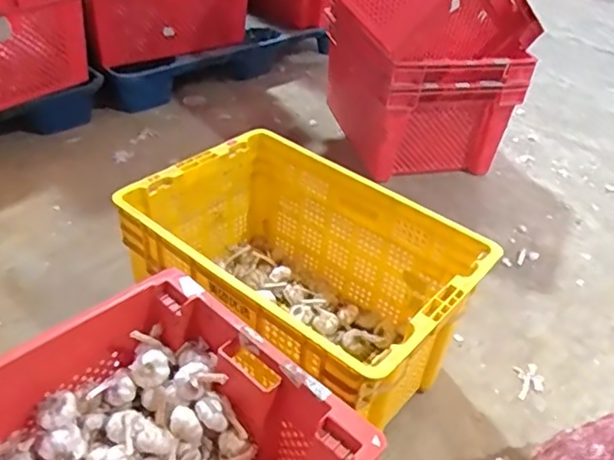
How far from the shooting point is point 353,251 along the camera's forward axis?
1.294 m

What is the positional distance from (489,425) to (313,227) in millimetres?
549

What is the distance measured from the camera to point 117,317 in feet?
2.790

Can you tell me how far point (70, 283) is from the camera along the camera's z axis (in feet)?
4.308

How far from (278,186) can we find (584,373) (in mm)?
774

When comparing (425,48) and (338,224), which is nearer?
(338,224)

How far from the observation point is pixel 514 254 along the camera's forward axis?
1.562 m

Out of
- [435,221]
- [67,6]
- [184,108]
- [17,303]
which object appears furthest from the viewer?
[184,108]

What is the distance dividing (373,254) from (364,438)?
23.34 inches

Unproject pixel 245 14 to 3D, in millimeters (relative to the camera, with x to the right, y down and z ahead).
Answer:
(-225, -788, 2143)

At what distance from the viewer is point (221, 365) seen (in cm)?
83.1

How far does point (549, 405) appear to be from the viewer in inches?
46.49

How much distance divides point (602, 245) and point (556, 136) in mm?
672

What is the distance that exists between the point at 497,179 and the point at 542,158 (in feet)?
0.906

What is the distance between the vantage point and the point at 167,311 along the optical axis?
0.887 m

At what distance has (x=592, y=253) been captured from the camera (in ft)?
5.293

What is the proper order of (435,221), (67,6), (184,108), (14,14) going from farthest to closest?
(184,108)
(67,6)
(14,14)
(435,221)

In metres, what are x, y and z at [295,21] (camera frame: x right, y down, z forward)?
(-0.045, -0.854, 2.400)

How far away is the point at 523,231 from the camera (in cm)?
165.0

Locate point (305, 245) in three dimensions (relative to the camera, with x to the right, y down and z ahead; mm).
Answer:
(-4, 37, 1374)

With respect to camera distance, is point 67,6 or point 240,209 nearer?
point 240,209

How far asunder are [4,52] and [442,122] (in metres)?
1.190

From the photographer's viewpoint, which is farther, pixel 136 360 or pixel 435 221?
pixel 435 221
